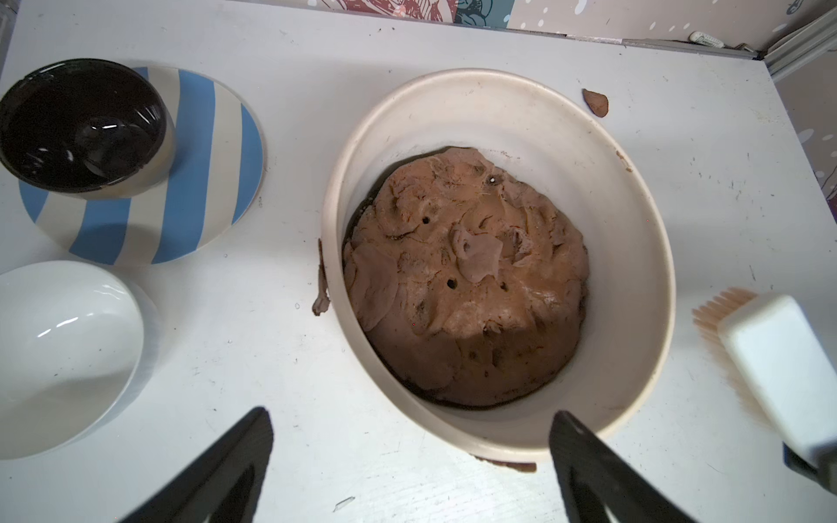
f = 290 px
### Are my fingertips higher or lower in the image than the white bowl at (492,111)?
lower

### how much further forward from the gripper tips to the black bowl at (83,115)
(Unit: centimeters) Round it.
22 centimeters

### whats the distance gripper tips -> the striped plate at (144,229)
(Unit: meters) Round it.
0.32 meters

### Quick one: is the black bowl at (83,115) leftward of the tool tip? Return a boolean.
true

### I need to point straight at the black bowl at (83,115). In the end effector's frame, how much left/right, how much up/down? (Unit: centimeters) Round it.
left: 29 centimeters and up: 7 centimeters

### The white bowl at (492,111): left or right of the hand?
right

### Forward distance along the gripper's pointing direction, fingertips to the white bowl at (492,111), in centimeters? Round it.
17 centimeters

